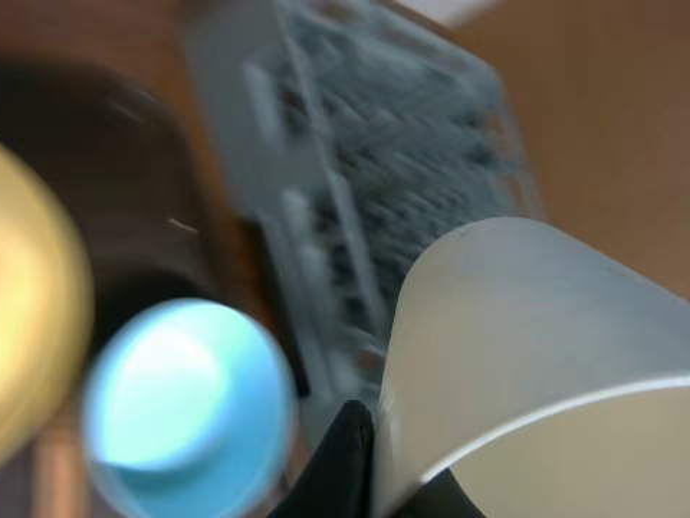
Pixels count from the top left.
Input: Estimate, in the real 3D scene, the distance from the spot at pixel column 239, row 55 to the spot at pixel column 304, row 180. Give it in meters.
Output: around 0.106 meters
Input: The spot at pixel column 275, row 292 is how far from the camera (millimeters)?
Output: around 364 millimeters
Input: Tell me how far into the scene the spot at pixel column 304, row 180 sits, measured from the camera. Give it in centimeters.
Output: around 33.5 centimeters
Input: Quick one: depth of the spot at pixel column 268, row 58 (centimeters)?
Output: around 33.3 centimeters
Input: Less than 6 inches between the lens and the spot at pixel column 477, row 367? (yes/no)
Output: yes
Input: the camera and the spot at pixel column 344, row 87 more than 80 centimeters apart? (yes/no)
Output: no
